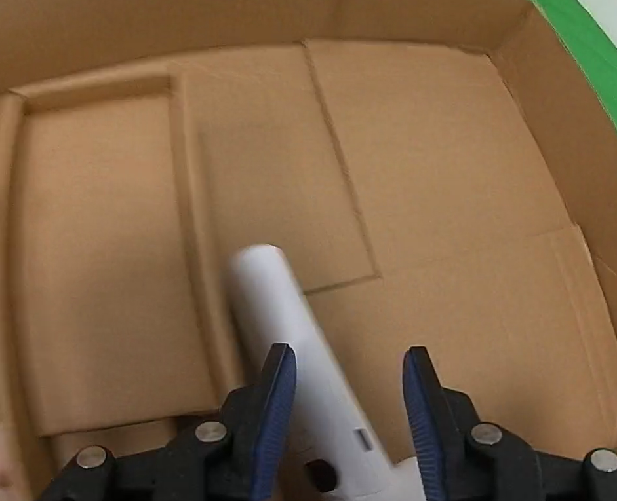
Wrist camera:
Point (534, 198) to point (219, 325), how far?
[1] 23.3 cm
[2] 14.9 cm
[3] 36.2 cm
[1]
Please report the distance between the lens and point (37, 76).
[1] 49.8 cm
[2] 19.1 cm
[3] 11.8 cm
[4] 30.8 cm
[2]
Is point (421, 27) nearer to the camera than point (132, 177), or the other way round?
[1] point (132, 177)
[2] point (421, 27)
[1]
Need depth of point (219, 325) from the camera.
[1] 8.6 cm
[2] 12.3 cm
[2]
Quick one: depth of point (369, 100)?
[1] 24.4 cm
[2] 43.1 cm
[1]
